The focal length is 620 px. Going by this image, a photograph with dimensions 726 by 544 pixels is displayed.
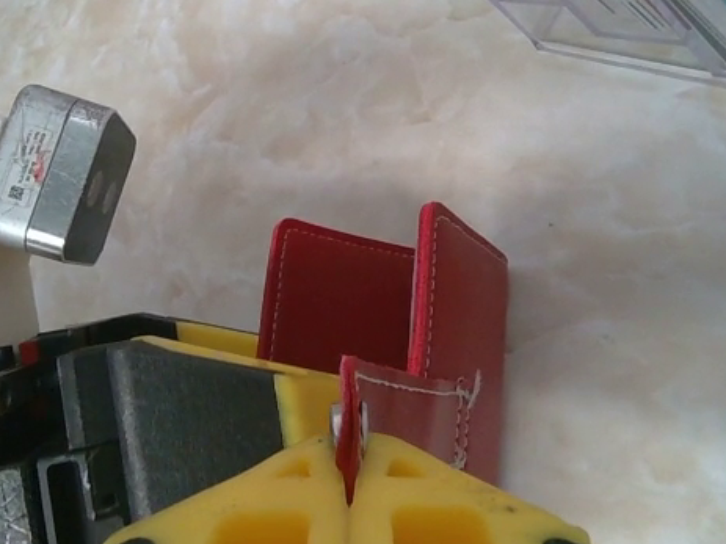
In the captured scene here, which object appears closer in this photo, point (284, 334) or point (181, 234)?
point (284, 334)

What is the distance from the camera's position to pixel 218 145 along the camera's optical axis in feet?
0.998

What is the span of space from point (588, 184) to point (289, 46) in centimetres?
16.4

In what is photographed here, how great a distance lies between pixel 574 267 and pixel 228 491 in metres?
0.151

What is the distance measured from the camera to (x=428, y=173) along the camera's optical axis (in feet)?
0.769

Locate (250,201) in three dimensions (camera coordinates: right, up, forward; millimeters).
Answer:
(-52, 33, 284)

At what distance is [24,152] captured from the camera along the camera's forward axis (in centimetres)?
14.8

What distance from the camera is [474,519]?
0.072m

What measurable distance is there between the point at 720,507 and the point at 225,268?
0.674 ft

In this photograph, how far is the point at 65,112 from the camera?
150 mm

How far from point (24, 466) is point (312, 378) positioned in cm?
6.3

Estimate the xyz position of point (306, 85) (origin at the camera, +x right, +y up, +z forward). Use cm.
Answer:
(-2.6, 8.6, 28.0)

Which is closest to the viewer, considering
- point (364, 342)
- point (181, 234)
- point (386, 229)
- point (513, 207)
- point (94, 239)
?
point (94, 239)

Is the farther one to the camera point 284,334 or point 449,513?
point 284,334

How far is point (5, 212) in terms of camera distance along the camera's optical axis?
0.146 metres

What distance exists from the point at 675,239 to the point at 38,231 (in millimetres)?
175

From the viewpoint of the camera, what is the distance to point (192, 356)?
5.12 inches

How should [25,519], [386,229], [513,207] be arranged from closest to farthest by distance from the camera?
[25,519]
[513,207]
[386,229]

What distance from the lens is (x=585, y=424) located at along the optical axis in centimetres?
18.6

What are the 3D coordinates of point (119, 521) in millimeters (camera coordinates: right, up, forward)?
(-51, -52, 130)

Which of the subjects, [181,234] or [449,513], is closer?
[449,513]

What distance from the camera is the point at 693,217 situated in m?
0.182

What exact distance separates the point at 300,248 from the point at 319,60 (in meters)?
0.136
